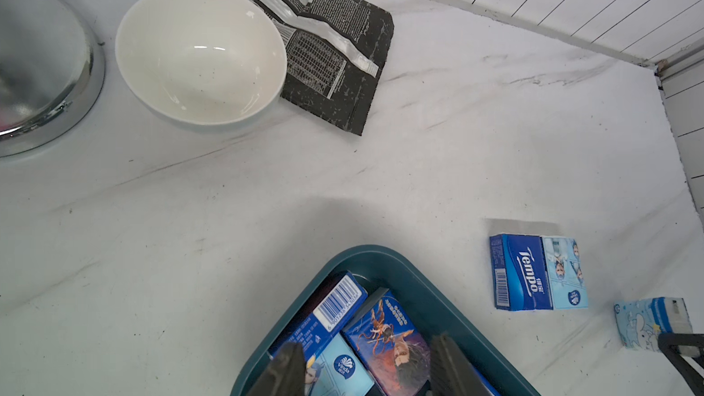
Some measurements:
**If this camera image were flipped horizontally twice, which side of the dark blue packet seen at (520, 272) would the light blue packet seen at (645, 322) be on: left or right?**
right

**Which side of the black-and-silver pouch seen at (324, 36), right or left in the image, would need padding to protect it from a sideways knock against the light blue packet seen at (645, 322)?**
right

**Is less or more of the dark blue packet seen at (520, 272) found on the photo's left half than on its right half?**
less

